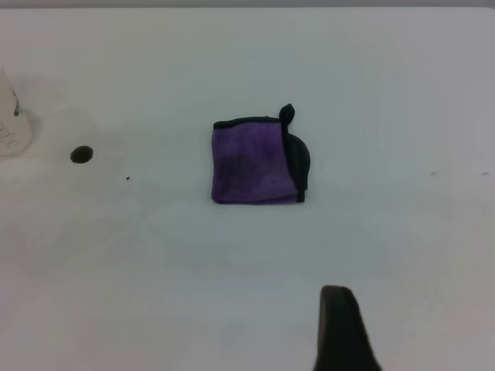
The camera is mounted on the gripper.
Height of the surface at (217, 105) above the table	0.00 metres
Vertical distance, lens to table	0.48 metres
